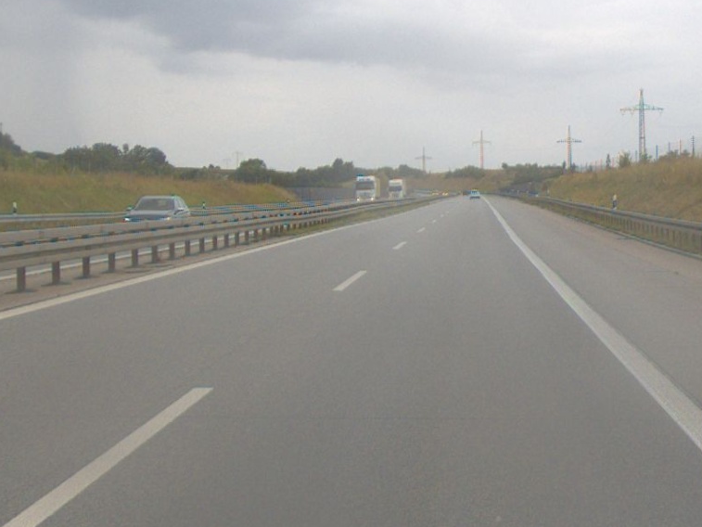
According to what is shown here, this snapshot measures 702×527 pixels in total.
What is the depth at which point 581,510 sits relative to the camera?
733 centimetres

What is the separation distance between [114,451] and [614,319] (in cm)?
1026

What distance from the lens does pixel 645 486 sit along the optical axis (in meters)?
7.89

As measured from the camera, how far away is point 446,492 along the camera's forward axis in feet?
25.5

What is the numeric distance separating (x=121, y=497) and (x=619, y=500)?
249cm

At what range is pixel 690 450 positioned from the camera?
8997 millimetres

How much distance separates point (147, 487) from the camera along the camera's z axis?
8001mm

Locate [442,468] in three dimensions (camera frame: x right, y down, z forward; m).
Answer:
(0.52, 1.09, 8.44)

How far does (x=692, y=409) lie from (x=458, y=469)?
2.89 metres

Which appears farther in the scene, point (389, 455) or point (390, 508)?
point (389, 455)

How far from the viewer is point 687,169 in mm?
65739

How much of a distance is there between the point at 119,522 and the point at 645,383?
6.04 m

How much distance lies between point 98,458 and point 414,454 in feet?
5.95

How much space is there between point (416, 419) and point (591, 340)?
5925mm

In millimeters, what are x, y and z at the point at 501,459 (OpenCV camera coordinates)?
(869, 1079, 8671)

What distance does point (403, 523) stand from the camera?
7.08m

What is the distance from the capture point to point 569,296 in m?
22.5

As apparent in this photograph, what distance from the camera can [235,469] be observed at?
8.55 metres

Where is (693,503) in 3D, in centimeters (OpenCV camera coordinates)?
(170, 114, 737)
